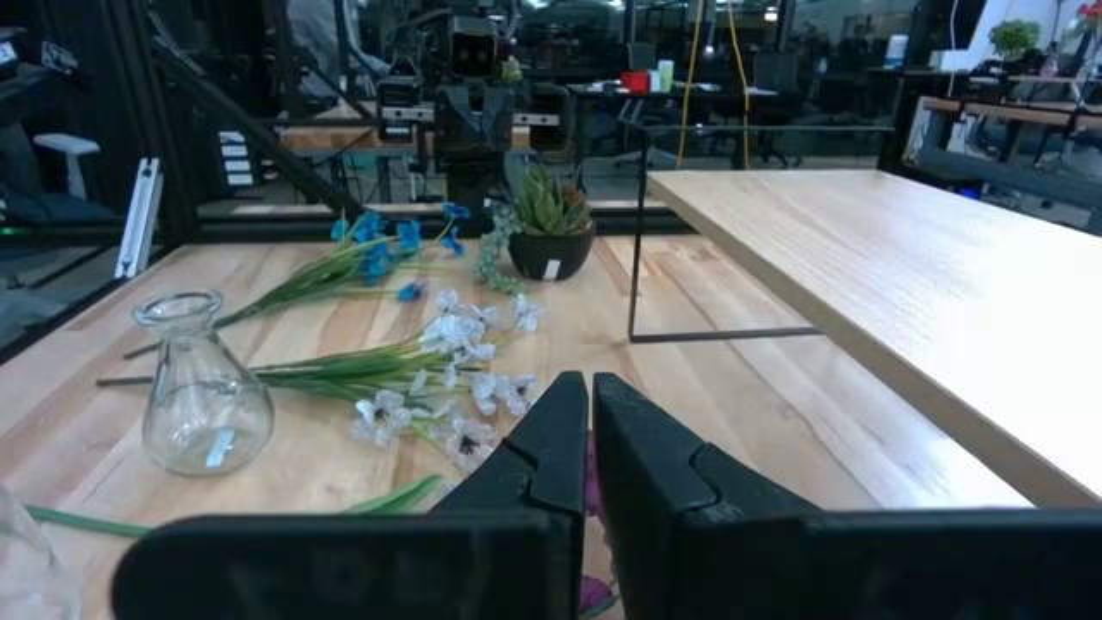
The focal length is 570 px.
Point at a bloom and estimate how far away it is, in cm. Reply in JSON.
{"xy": [384, 415], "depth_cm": 34.8}
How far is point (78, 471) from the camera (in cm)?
32.9
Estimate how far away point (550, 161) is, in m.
0.560
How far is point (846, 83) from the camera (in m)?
4.101
